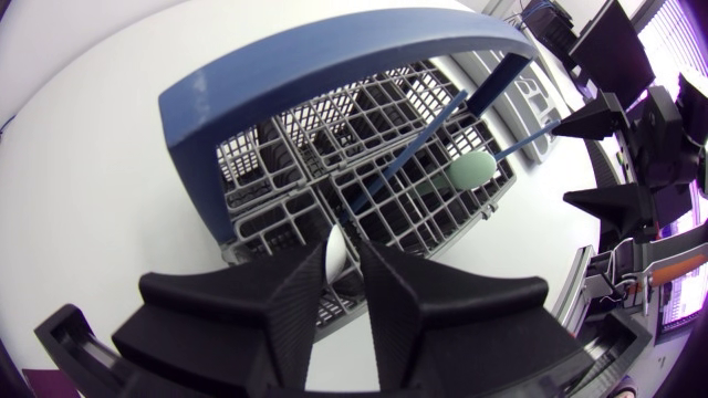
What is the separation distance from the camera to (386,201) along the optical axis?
0.141 meters

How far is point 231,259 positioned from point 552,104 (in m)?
0.721

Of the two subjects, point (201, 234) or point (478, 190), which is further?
point (201, 234)

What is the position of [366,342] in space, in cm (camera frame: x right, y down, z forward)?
(2.3, 16.2, 21.3)

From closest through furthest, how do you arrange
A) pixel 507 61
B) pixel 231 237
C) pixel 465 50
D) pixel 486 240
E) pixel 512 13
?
pixel 465 50 → pixel 231 237 → pixel 507 61 → pixel 486 240 → pixel 512 13

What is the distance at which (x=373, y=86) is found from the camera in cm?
17.9

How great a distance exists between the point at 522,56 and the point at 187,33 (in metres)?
0.462

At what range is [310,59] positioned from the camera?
4.6 centimetres

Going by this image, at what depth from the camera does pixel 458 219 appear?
15.6cm

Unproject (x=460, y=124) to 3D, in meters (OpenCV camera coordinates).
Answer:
(0.099, -0.048, 0.193)

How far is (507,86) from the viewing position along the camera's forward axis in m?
0.153

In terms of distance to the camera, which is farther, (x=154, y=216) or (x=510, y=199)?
(x=510, y=199)

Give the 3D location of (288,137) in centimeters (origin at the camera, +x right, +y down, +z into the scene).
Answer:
(-3.3, -2.6, 14.6)

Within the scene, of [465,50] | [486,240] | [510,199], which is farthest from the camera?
[510,199]

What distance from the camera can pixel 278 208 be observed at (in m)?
0.127

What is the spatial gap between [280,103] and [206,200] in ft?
0.131

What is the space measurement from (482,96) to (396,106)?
0.258ft

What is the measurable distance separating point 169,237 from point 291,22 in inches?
14.94

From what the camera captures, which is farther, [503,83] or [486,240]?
[486,240]

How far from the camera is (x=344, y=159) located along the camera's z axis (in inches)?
5.69

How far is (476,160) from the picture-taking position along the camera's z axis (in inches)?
5.76

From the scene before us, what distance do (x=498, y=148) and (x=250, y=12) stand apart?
1.469 feet

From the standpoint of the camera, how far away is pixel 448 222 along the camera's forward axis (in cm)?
15.3
